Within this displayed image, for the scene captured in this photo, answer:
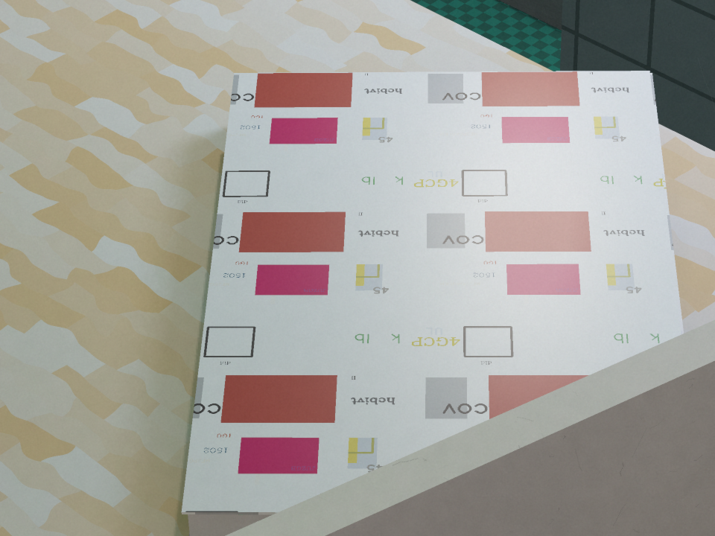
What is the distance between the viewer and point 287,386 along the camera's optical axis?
29.15 inches

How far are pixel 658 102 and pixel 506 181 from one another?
557 mm

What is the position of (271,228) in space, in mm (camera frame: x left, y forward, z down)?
(30, 803, -14)

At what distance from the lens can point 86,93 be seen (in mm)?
905

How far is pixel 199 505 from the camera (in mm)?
701

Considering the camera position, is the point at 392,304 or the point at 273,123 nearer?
the point at 392,304

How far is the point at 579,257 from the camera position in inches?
30.95

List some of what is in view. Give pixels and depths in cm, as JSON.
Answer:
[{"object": "book", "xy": [416, 268], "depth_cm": 78.4}]

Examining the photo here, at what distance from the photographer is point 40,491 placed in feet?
2.418

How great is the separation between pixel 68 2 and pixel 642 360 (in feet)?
1.397

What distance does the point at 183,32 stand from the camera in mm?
936

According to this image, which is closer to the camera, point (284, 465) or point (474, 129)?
point (284, 465)

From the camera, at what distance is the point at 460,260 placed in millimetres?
787

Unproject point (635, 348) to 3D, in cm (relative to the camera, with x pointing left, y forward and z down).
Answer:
(-9.0, 75.0, 2.6)

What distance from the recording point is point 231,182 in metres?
0.823

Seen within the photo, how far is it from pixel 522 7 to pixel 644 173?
1.344 meters

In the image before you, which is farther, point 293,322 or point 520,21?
point 520,21

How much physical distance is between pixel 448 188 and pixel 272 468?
5.92 inches
